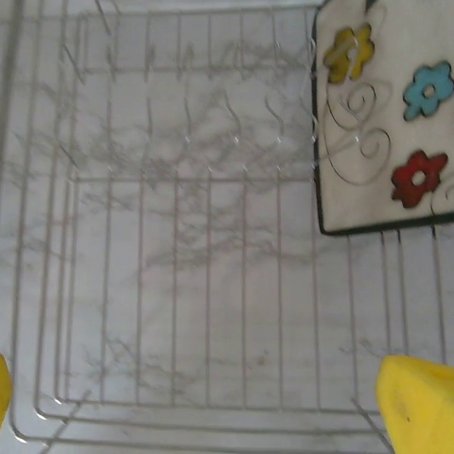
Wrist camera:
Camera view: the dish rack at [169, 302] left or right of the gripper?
Left
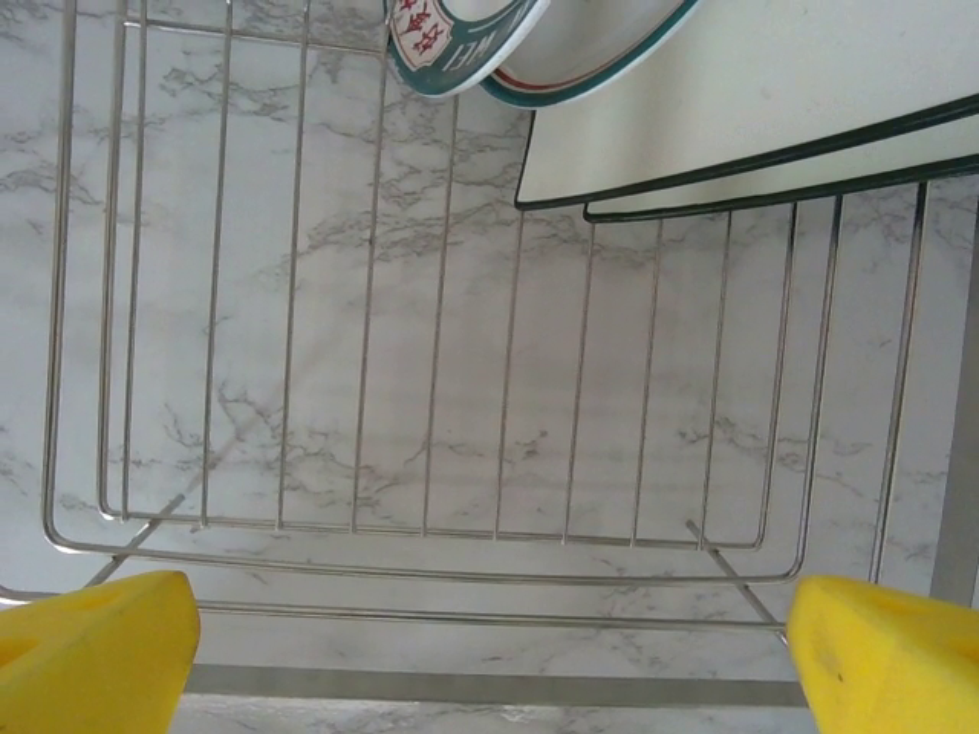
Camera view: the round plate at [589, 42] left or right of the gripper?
Right
